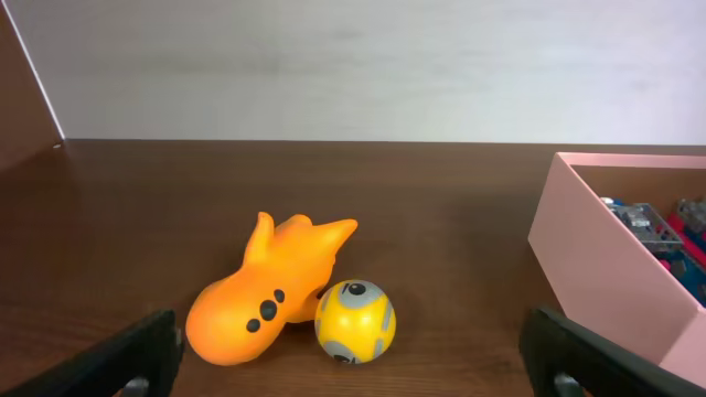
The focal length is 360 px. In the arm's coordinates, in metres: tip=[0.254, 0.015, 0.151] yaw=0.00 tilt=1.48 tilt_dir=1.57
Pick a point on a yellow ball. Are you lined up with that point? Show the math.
Yellow ball: pixel (356, 321)
Where the gripper would land if it went straight down: below the picture
Gap right in the picture ≈ 0.002 m
Gap up in the picture ≈ 0.095 m
Picture right, in the arm's axes = (cos(yaw), sin(yaw)) = (cos(0.00), sin(0.00)) = (1.000, 0.000)
Picture up, in the arm's axes = (-sin(yaw), cos(yaw)) = (0.000, 1.000)
Move = gap right · picture right + gap up · picture up = 0.002 · (1.000, 0.000) + 0.095 · (0.000, 1.000) = (0.002, 0.095) m
Target = tip + move = (0.254, 0.015) + (0.002, 0.095) = (0.256, 0.110) m
Distance to move = √(0.002² + 0.095²) = 0.095 m
Lined up (within 0.02 m)? 0.095 ≥ 0.02, so no
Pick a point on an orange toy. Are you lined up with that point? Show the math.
Orange toy: pixel (263, 298)
Where the gripper would land if it went straight down: below the picture
Gap right in the picture ≈ -0.064 m
Gap up in the picture ≈ 0.113 m
Picture right, in the arm's axes = (cos(yaw), sin(yaw)) = (cos(0.00), sin(0.00)) = (1.000, 0.000)
Picture up, in the arm's axes = (-sin(yaw), cos(yaw)) = (0.000, 1.000)
Move = gap right · picture right + gap up · picture up = -0.064 · (1.000, 0.000) + 0.113 · (0.000, 1.000) = (-0.064, 0.113) m
Target = tip + move = (0.254, 0.015) + (-0.064, 0.113) = (0.190, 0.128) m
Distance to move = √((-0.064)² + 0.113²) = 0.130 m
Lined up (within 0.02 m)? 0.130 ≥ 0.02, so no
